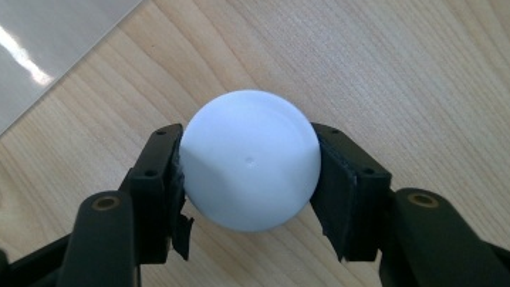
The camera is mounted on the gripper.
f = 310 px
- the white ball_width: 4 cm
